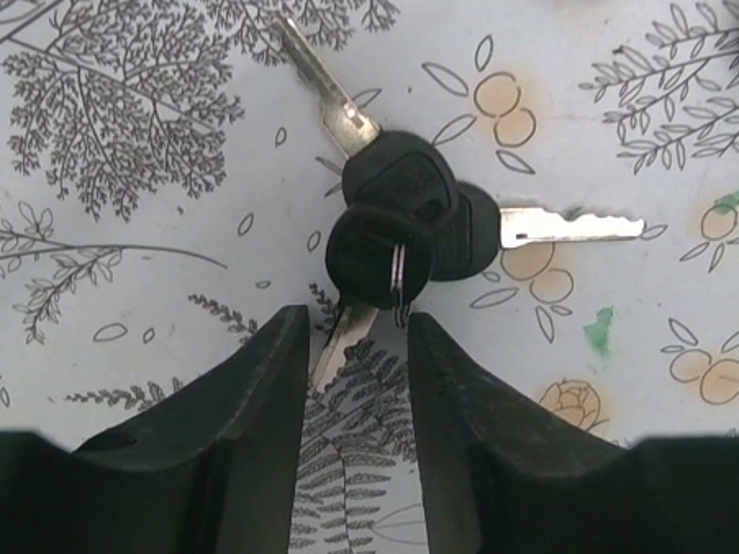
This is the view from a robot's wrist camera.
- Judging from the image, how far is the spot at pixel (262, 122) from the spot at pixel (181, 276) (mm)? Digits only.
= 41
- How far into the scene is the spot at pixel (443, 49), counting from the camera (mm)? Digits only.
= 129
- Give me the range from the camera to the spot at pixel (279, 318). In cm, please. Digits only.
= 13.6
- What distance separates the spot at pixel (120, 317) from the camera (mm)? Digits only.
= 152
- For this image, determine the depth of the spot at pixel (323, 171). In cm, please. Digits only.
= 13.8
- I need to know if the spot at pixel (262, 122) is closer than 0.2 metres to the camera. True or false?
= true
